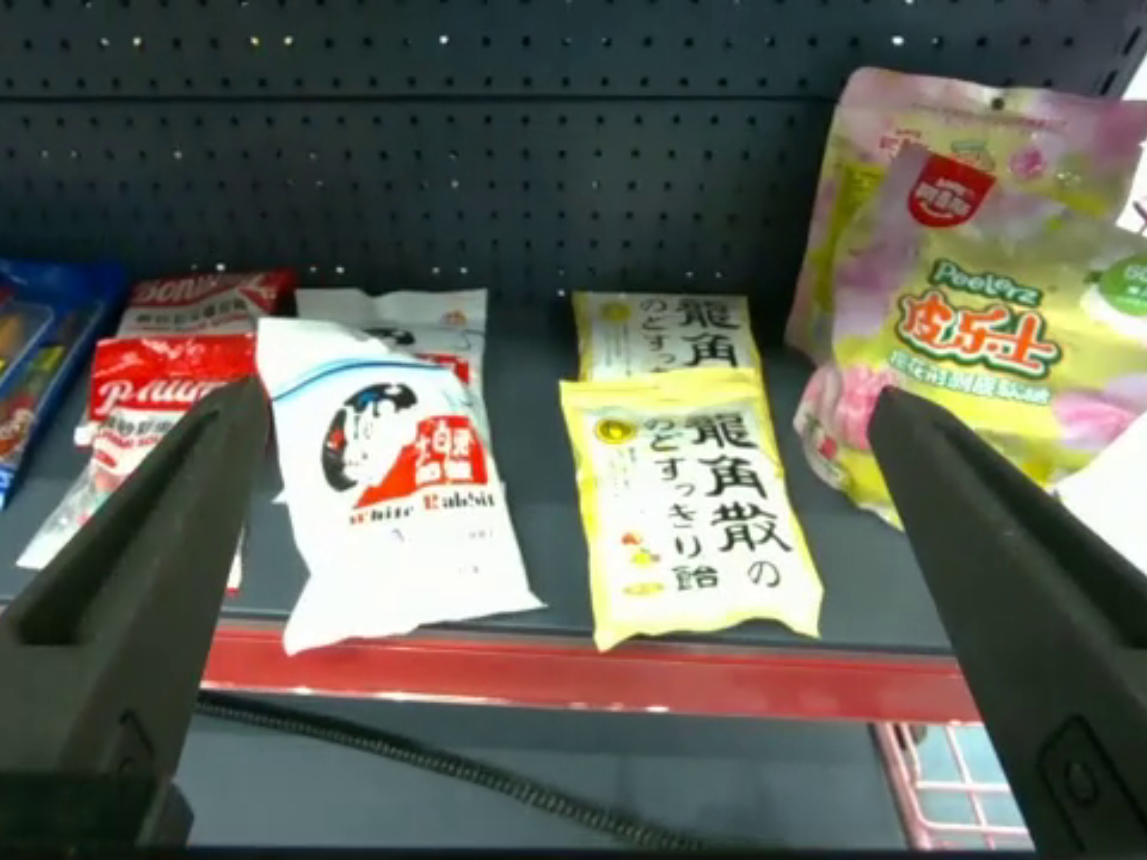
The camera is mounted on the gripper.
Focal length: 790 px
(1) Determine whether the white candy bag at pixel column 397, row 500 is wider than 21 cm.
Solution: no
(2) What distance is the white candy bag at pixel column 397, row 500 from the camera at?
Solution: 36.8 cm
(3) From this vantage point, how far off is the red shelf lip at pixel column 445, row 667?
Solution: 35.8 cm
